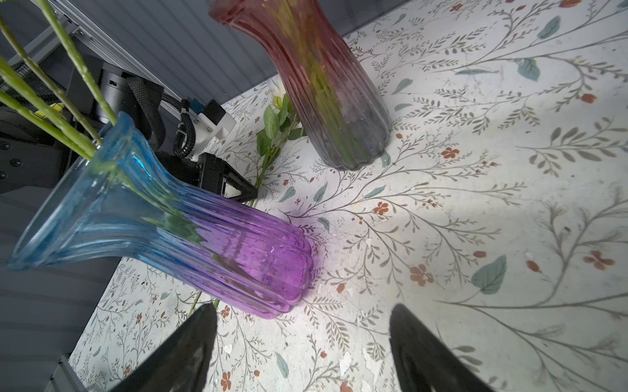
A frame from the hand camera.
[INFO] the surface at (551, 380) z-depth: 5.4 in
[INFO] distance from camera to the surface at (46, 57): 21.8 in
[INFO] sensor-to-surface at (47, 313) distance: 20.8 in
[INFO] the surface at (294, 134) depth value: 16.2 in
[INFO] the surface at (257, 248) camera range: 7.9 in
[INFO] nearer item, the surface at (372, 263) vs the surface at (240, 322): the surface at (372, 263)
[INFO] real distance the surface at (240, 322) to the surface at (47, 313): 23.4 in
